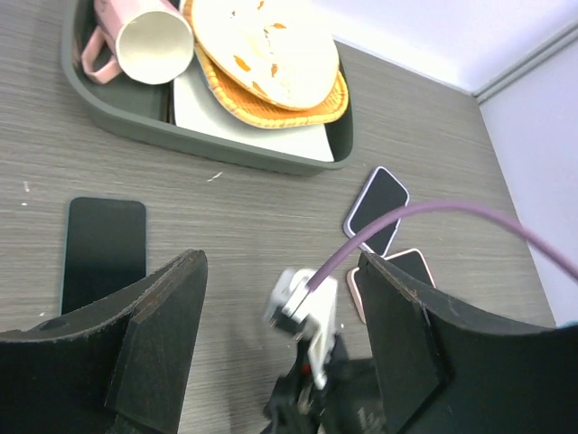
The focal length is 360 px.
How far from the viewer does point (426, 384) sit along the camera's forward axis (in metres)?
0.081

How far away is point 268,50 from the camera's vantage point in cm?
43.4

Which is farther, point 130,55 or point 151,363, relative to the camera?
point 130,55

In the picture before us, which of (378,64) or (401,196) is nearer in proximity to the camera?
(401,196)

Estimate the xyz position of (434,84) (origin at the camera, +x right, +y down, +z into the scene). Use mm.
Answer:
(320, -297, 778)

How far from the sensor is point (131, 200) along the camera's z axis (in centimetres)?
36.0

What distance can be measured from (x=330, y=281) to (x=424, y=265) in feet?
1.044

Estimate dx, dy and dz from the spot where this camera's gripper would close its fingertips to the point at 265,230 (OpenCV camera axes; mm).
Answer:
(-26, -5, 285)

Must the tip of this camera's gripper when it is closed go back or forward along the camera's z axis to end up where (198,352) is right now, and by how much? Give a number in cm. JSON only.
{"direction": "forward", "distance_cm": 19.6}

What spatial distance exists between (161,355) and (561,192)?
0.863 meters

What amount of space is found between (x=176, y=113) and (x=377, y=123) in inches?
14.64

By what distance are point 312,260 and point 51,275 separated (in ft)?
0.914

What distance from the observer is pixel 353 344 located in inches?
17.13

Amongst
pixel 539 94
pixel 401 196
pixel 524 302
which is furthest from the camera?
pixel 539 94

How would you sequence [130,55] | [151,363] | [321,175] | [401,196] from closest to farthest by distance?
1. [151,363]
2. [130,55]
3. [321,175]
4. [401,196]

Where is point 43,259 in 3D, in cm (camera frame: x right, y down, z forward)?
(-21.8, 3.6, 31.1)

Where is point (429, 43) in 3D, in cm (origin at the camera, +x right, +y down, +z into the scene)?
(28.6, -35.9, 72.0)

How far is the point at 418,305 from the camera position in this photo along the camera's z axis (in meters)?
0.089

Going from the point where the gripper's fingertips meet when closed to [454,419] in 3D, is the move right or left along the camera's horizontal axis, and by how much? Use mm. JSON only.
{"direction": "right", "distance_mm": 37}

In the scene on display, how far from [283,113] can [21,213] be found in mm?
280

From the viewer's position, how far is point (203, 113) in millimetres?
398

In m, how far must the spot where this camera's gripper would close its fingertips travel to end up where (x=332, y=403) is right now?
0.151

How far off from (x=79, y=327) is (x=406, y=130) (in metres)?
0.670

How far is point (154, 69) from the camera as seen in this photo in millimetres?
378

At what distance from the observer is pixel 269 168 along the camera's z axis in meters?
0.459

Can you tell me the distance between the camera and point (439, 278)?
1.828ft

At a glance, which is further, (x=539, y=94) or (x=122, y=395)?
(x=539, y=94)
